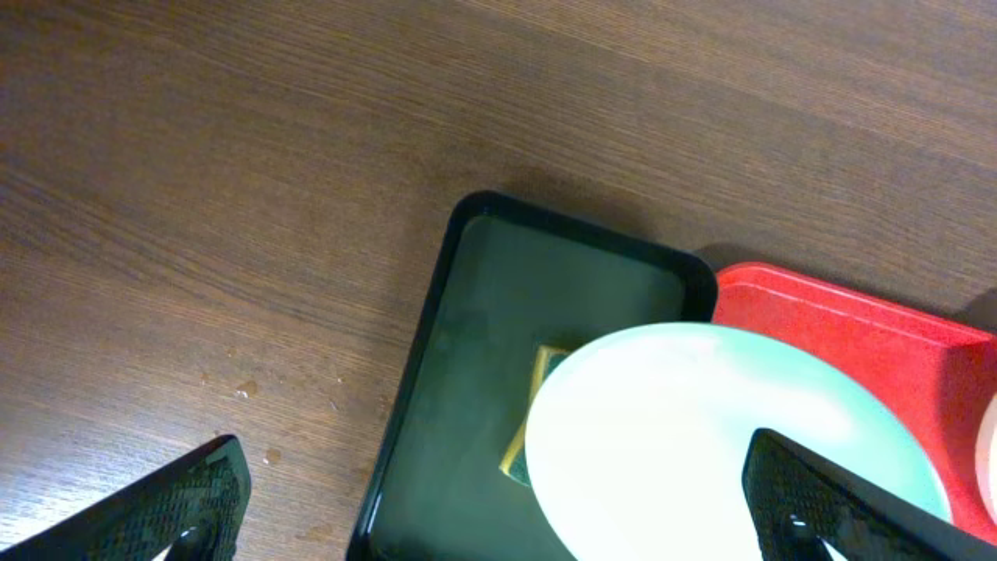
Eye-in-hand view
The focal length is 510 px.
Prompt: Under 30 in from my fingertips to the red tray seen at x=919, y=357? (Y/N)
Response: Y

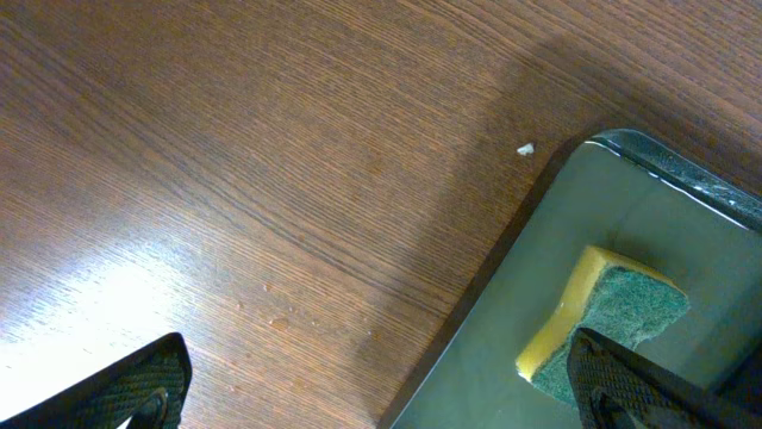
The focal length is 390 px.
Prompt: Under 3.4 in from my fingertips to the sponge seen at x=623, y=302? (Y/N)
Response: N

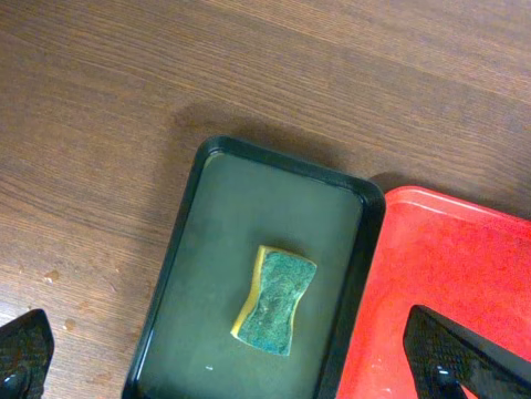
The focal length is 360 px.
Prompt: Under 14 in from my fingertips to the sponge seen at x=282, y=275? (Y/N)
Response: Y

